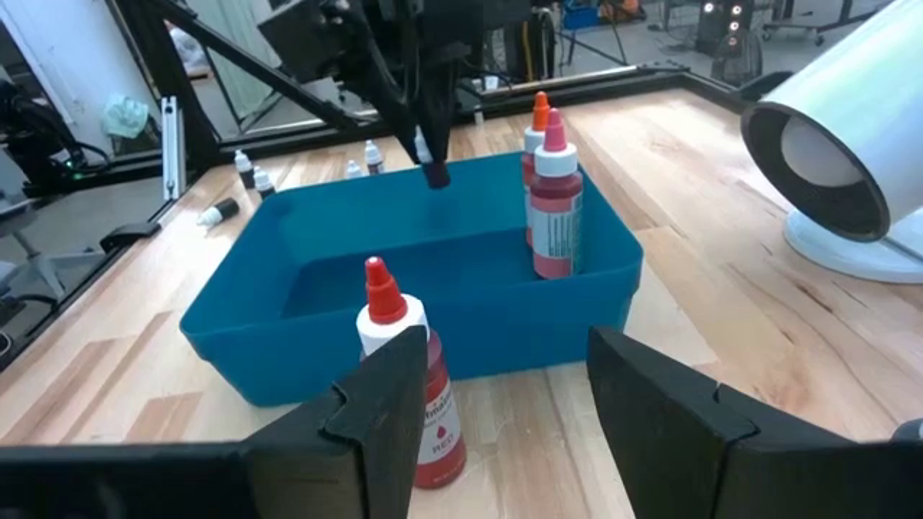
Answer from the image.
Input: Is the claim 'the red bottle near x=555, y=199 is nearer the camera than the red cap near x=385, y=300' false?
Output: Yes.
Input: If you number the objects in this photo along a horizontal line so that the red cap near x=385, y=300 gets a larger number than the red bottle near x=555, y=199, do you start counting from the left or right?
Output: Right.
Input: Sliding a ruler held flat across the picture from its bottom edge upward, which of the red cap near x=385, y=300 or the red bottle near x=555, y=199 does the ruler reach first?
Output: The red cap.
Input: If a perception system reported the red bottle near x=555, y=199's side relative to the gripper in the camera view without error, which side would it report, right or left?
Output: Right.
